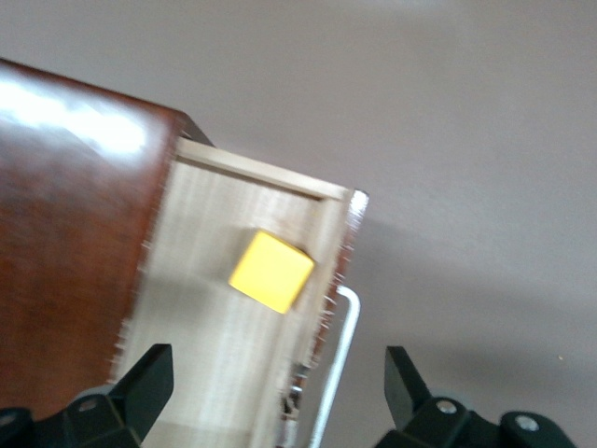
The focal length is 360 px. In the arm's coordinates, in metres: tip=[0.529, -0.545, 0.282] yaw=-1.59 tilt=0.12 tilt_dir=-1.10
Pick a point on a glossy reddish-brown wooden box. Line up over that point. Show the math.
Glossy reddish-brown wooden box: pixel (66, 243)
Spot straight below the gripper: (272, 301)
Error right in the picture ≈ -0.130 m
Error up in the picture ≈ 0.054 m
Picture right, in the arm's axes = (cos(yaw), sin(yaw)) = (cos(-1.59), sin(-1.59)) = (-0.019, -1.000)
Picture up, in the arm's axes = (-sin(yaw), cos(yaw)) = (1.000, -0.019)
Move = error right * picture right + error up * picture up = -0.130 * (-0.019, -1.000) + 0.054 * (1.000, -0.019) = (0.056, 0.129) m
New position = tip + move = (0.529, -0.545) + (0.056, 0.129) = (0.585, -0.416) m
Distance to move = sqrt(0.056^2 + 0.129^2) = 0.141 m
Lined up before moving (within 0.02 m)? 0.141 >= 0.02, so no
